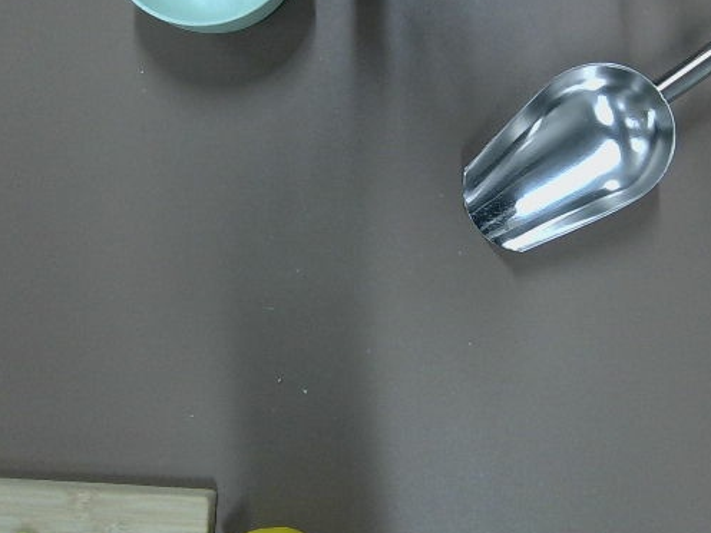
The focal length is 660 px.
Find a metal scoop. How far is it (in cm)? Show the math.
Pixel: (587, 146)
Endpoints: (600, 63), (659, 181)
Size in pixels = √((659 − 600)² + (181 − 63)²) = 132 px
Real size ≈ 8.7 cm
Depth = focal length × real size / size in pixels = 660 × 8.7 / 132 = 43.5 cm
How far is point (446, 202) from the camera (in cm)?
47.2
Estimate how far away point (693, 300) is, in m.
0.458
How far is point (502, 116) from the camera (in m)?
0.481
